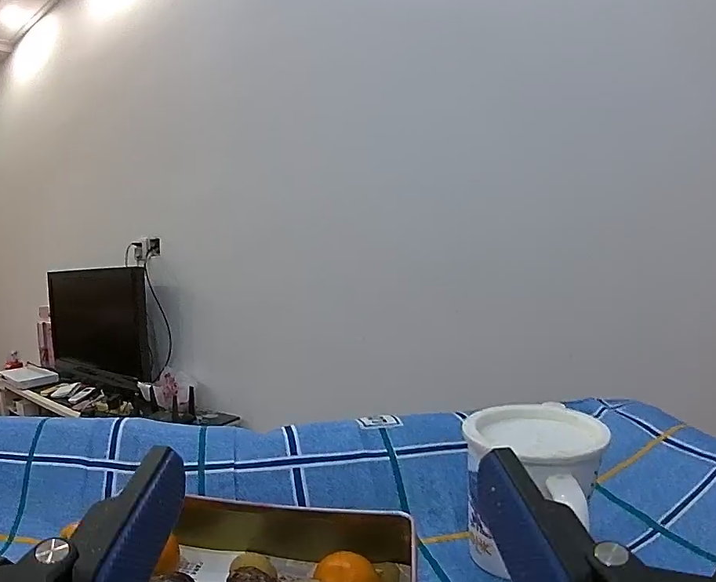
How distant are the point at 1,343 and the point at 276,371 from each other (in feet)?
8.476

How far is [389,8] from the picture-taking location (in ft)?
4.291

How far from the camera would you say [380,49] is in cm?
133.4

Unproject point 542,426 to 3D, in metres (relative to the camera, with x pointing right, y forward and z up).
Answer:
(0.128, 0.306, -0.091)

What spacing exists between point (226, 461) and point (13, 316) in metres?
3.122

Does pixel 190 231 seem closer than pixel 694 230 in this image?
No

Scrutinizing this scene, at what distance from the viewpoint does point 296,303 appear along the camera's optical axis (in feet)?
4.934

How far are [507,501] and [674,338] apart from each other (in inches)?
45.45

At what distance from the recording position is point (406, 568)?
0.886ft

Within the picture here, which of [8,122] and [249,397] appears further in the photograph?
[8,122]

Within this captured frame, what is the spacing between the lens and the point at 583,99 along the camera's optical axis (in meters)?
1.066

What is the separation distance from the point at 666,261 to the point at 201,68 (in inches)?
67.41

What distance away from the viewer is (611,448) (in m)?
0.361

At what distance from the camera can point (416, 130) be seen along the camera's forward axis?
1298mm

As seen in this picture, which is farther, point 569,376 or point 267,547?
point 569,376

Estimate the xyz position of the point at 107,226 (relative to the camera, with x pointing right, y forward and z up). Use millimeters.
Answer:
(-1143, 1994, 315)

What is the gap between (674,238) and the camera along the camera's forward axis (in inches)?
38.62

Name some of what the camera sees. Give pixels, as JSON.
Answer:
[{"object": "white mug", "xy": [539, 472]}]
